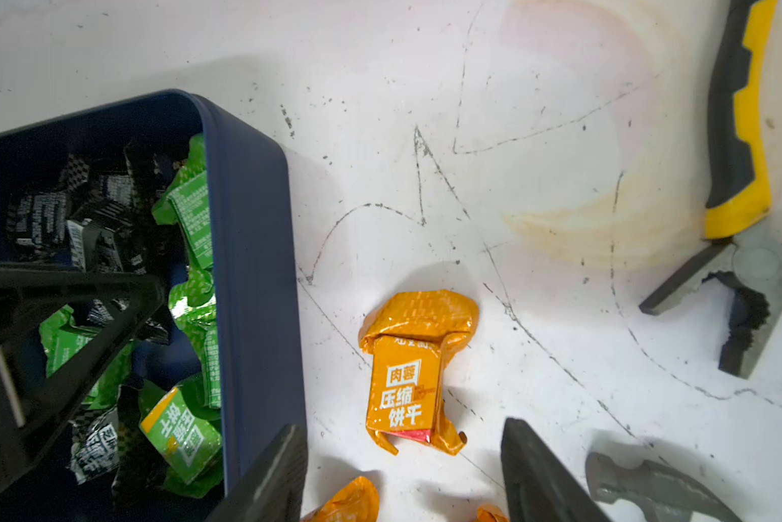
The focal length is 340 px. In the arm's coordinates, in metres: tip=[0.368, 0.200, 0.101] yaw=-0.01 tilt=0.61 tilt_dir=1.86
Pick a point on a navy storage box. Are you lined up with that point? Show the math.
Navy storage box: pixel (50, 513)
Spot straight below the gripper: (430, 382)
Gap right in the picture ≈ -0.205 m
Gap up in the picture ≈ -0.074 m
Picture right, in the arm's axes = (cos(yaw), sin(yaw)) = (cos(-0.01), sin(-0.01)) = (1.000, -0.010)
Picture up, in the arm's axes = (-sin(yaw), cos(yaw)) = (0.010, 1.000)
Move = gap right × picture right + gap up × picture up = -0.205 × (1.000, -0.010) + (-0.074) × (0.010, 1.000) = (-0.206, -0.072) m
Target = tip + move = (0.368, 0.200) + (-0.206, -0.072) = (0.162, 0.128) m
Length of the move = √((-0.206)² + (-0.072)²) = 0.218 m
Lined up (within 0.02 m)? 0.218 ≥ 0.02, so no
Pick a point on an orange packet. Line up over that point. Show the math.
Orange packet: pixel (421, 328)
Spot straight below the gripper: (430, 382)
Gap right in the picture ≈ -0.005 m
Gap up in the picture ≈ 0.023 m
Picture right, in the arm's axes = (cos(yaw), sin(yaw)) = (cos(-0.01), sin(-0.01)) = (1.000, -0.010)
Picture up, in the arm's axes = (-sin(yaw), cos(yaw)) = (0.010, 1.000)
Move = gap right × picture right + gap up × picture up = -0.005 × (1.000, -0.010) + 0.023 × (0.010, 1.000) = (-0.005, 0.023) m
Target = tip + move = (0.368, 0.200) + (-0.005, 0.023) = (0.363, 0.223) m
Length of the move = √((-0.005)² + 0.023²) = 0.024 m
Lined up before moving (within 0.02 m)? 0.024 ≥ 0.02, so no
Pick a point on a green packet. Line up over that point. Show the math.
Green packet: pixel (185, 437)
Spot straight below the gripper: (430, 382)
Gap right in the picture ≈ -0.134 m
Gap up in the picture ≈ -0.035 m
Picture right, in the arm's axes = (cos(yaw), sin(yaw)) = (cos(-0.01), sin(-0.01)) = (1.000, -0.010)
Picture up, in the arm's axes = (-sin(yaw), cos(yaw)) = (0.010, 1.000)
Move = gap right × picture right + gap up × picture up = -0.134 × (1.000, -0.010) + (-0.035) × (0.010, 1.000) = (-0.134, -0.034) m
Target = tip + move = (0.368, 0.200) + (-0.134, -0.034) = (0.234, 0.166) m
Length of the move = √((-0.134)² + (-0.034)²) = 0.138 m
Lined up before moving (within 0.02 m)? 0.138 ≥ 0.02, so no
